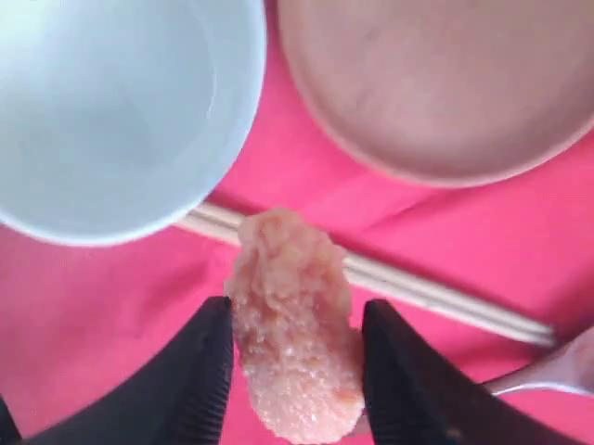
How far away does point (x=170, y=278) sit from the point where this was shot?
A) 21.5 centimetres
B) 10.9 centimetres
A)
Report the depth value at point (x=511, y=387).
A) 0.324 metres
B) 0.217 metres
B)
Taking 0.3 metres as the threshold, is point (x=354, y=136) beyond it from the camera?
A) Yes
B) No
B)
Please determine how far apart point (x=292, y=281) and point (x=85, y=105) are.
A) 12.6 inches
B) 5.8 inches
B)
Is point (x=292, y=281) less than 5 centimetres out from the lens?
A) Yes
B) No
B)
